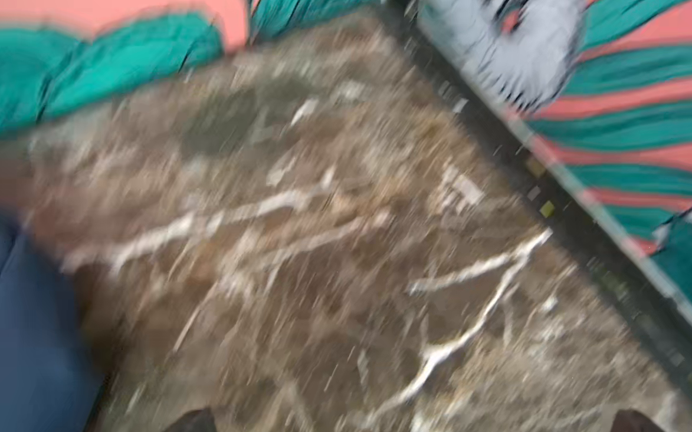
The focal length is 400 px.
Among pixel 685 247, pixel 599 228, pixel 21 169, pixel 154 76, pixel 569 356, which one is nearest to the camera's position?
pixel 569 356

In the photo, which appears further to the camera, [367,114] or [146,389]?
[367,114]

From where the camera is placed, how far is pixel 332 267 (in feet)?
0.971

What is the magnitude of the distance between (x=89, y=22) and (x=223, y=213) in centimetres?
20.4

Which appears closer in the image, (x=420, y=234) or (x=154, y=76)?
(x=420, y=234)

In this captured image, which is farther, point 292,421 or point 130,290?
point 130,290

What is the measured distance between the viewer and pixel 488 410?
0.241 metres

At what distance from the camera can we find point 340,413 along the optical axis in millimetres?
252

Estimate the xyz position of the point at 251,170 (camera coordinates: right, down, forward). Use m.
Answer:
(-0.074, -0.035, 0.343)

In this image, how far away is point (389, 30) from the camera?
41.4 centimetres

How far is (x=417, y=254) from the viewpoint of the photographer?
293mm

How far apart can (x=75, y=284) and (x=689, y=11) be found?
1.421 ft

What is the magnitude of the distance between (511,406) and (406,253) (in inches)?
4.62

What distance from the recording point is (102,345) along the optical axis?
0.288 meters

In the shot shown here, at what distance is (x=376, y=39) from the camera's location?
0.406 meters

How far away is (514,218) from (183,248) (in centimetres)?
25.1

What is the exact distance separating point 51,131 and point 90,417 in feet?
0.762

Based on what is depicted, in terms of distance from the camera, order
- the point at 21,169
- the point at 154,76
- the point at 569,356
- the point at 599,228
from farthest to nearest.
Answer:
the point at 154,76
the point at 21,169
the point at 599,228
the point at 569,356

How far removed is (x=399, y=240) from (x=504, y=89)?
212mm

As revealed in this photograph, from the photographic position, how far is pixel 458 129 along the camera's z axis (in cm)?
34.2

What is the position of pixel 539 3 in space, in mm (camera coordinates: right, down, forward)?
(163, -167, 307)

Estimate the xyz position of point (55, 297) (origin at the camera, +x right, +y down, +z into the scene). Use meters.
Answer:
(-0.158, 0.042, 0.252)

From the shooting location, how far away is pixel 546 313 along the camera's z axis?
10.34 inches
